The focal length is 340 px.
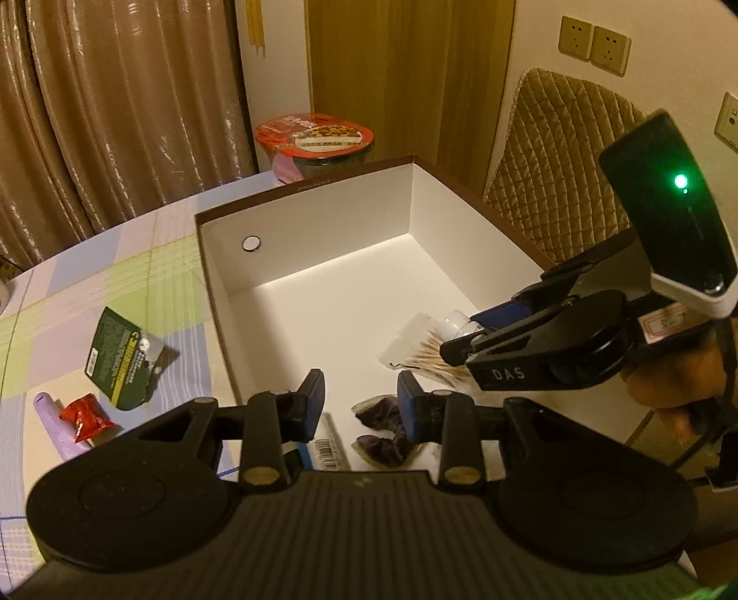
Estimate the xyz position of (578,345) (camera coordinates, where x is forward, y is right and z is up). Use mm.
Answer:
(108, 79, -19)

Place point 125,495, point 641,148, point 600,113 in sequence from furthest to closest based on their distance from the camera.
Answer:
point 600,113 > point 641,148 > point 125,495

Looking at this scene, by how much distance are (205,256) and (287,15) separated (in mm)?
576

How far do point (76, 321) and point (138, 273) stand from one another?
0.395ft

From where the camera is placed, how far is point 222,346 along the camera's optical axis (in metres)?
0.205

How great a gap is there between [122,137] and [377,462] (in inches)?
58.69

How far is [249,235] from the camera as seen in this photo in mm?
340

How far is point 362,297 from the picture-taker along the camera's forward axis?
38.2cm

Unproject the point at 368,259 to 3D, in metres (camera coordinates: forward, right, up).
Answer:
(0.419, 0.007, 0.043)

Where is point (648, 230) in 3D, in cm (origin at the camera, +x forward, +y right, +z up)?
(7.9, 9.0, 2.0)

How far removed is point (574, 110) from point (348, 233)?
0.553 meters

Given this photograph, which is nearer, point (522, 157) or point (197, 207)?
point (197, 207)

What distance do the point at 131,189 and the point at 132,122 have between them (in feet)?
1.007

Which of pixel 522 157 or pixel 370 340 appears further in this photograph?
pixel 522 157

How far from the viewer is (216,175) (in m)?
1.369

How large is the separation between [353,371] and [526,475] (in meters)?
0.271

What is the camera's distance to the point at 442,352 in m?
0.235

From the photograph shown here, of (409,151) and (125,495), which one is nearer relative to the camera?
(125,495)

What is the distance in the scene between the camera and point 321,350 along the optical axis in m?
0.337

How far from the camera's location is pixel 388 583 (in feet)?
0.117

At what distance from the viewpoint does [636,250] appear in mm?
135

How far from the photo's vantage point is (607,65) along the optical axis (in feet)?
1.443

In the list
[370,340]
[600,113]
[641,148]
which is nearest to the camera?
[641,148]
